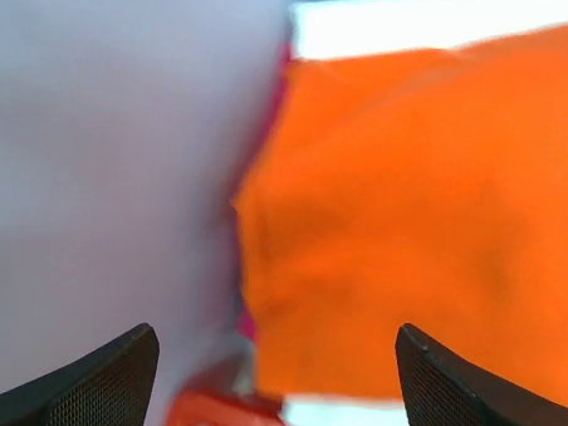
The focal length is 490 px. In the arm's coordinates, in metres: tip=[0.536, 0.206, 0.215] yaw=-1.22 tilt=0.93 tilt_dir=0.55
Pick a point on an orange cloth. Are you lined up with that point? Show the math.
Orange cloth: pixel (490, 194)
Going straight down, the gripper lands at: (328, 317)
Gap right in the picture ≈ 0.072 m
Gap up in the picture ≈ 0.054 m
Picture right, in the arm's axes = (cos(yaw), sin(yaw)) = (cos(-1.22), sin(-1.22)) = (0.344, -0.939)
Picture up, in the arm's axes = (-sin(yaw), cos(yaw)) = (0.939, 0.344)
Move = gap right * picture right + gap up * picture up = 0.072 * (0.344, -0.939) + 0.054 * (0.939, 0.344) = (0.075, -0.049) m
New position = tip + move = (0.536, 0.206) + (0.075, -0.049) = (0.611, 0.157) m
Length of the move = sqrt(0.075^2 + (-0.049)^2) = 0.090 m
Lined up (within 0.02 m)? 0.090 >= 0.02, so no
